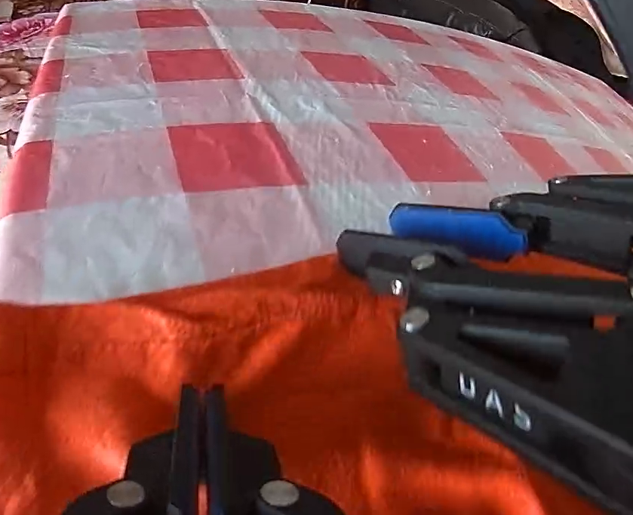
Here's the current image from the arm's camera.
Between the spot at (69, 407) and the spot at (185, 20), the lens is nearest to the spot at (69, 407).
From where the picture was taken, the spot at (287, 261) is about 17cm away.
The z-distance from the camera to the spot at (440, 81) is 35cm.
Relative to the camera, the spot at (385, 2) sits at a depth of 98cm.
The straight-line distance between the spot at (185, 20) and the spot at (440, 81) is 21cm.
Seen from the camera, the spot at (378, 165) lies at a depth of 23cm.
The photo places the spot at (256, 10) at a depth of 39cm.
